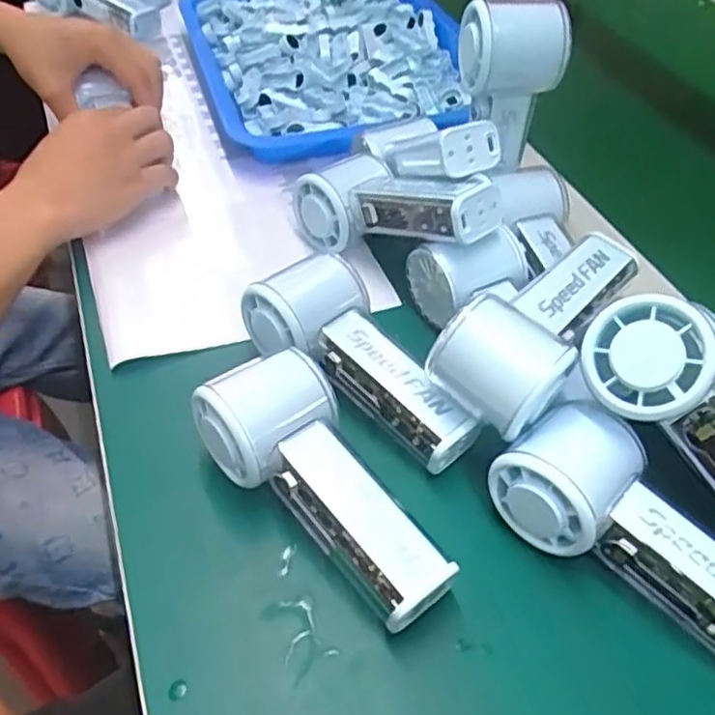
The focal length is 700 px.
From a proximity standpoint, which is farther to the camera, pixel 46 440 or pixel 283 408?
pixel 46 440

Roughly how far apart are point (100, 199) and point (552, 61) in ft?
1.027

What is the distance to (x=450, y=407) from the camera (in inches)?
14.85

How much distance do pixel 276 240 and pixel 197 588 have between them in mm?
283

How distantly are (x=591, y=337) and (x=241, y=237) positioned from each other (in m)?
0.295

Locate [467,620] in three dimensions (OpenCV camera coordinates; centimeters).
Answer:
(5.1, 12.3, 32.8)

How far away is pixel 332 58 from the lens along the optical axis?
0.634 m

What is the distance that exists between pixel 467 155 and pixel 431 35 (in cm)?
32.9

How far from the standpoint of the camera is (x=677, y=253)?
3.482ft

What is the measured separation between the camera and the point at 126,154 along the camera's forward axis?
49.7cm

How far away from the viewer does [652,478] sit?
1.161ft

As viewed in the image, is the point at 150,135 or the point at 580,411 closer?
the point at 580,411

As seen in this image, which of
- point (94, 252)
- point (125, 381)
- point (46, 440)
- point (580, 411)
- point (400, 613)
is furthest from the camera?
point (46, 440)

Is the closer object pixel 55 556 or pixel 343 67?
pixel 55 556

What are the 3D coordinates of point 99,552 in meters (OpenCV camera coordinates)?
(-0.201, 0.152, 0.549)

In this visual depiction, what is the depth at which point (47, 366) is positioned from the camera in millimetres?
783

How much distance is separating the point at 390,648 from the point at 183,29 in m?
0.675

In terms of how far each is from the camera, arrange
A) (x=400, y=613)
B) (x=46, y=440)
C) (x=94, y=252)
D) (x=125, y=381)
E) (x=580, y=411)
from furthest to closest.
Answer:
(x=46, y=440) > (x=94, y=252) > (x=125, y=381) > (x=580, y=411) > (x=400, y=613)

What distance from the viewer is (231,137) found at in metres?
0.555

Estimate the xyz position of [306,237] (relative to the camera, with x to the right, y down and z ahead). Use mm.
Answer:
(-37, -87, 511)

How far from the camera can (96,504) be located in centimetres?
55.7

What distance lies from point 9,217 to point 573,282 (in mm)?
338

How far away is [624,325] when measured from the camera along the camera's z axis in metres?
0.328
